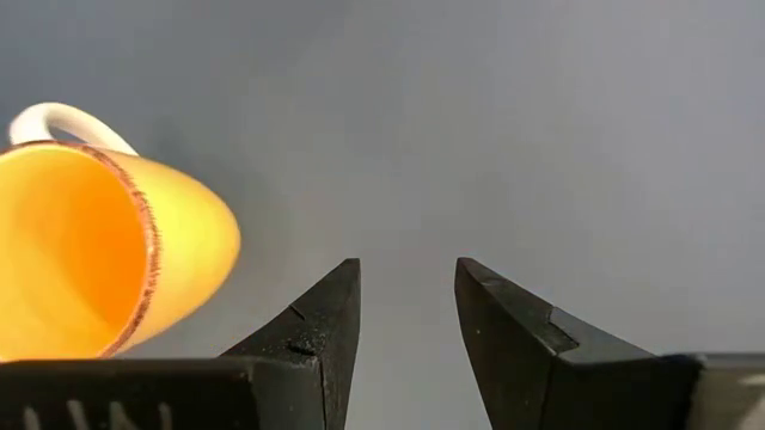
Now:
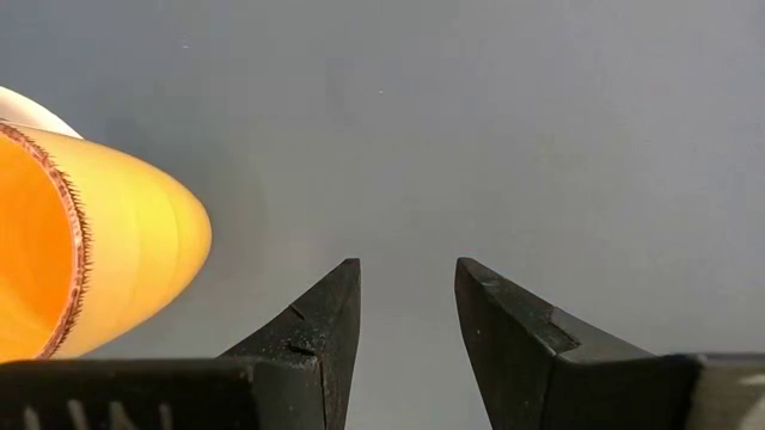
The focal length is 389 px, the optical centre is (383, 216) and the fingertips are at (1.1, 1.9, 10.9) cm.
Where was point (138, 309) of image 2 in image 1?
[184, 307]
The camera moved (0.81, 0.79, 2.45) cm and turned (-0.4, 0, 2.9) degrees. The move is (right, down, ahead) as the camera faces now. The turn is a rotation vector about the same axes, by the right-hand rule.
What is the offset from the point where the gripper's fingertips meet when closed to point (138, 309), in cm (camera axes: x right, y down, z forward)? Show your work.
In image 1: (184, 307)
Lens distortion: small
Without the rotation = (184, 307) rotated by (0.4, 0, -2.9) degrees = (189, 314)
Shift in x = 189 - 138 = 51 px
Pixels from centre = 189 - 383 = -194 px
Depth = (focal length · move right - pixels from centre · move ahead) / shift = (389 · 0.81 - (-194) · 2.45) / 51 = (315.09 - (-475.3)) / 51 = 790.39 / 51 = 15.5 cm
Right of the camera ≈ -9.9 cm
Down from the camera ≈ 3.8 cm
From the fingertips = (right, down, depth) - fingertips = (-9.9, 3.8, 15.5) - (1.1, 1.9, 10.9) = (-11.0, 1.9, 4.6) cm
Between the fingers? no
